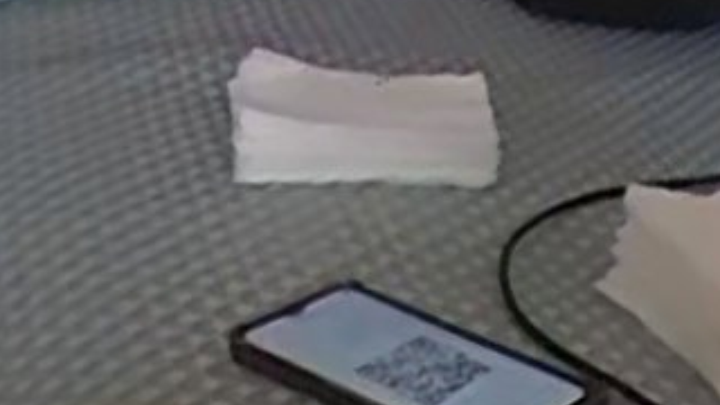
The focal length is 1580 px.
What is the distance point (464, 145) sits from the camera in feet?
3.011

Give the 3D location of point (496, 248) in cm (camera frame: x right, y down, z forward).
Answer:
(7.3, 2.5, 84.7)

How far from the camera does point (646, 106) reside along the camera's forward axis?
1015 mm

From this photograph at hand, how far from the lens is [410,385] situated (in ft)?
2.229

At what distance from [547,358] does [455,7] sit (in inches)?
21.35

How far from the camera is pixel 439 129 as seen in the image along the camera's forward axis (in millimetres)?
924

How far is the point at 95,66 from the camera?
1.069 m

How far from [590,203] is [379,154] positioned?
0.124 m

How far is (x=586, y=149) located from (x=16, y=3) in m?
0.453

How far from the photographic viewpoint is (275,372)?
0.698m

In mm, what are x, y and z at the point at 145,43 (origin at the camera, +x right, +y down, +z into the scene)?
(-145, -108, 1101)

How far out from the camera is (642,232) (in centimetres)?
79.0

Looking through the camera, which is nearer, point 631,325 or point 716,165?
point 631,325

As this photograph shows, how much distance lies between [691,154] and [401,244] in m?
0.216

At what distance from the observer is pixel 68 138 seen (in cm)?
105.1

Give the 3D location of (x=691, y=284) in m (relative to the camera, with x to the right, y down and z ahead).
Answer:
(0.174, 0.043, 0.817)

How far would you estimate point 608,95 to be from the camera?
3.382 ft

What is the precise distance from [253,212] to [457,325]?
0.587ft

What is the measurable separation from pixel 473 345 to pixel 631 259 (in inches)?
4.74
